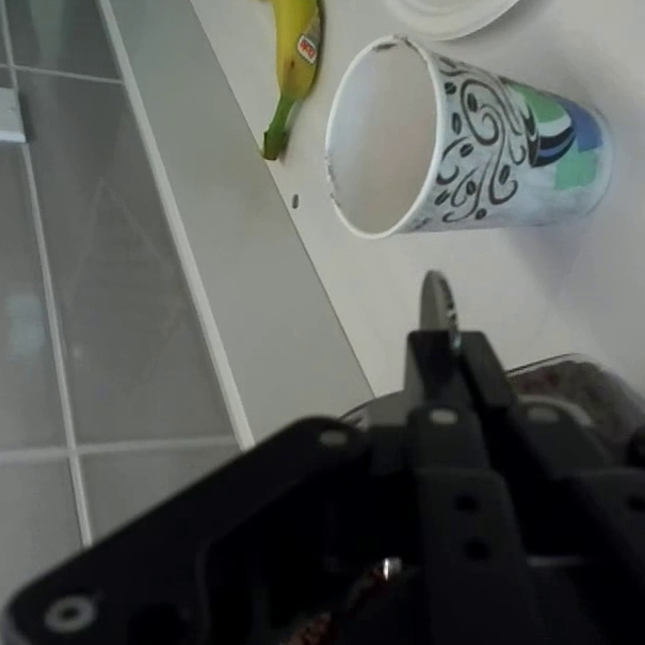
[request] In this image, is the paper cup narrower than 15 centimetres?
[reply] yes
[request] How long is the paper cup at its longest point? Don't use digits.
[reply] thirteen centimetres
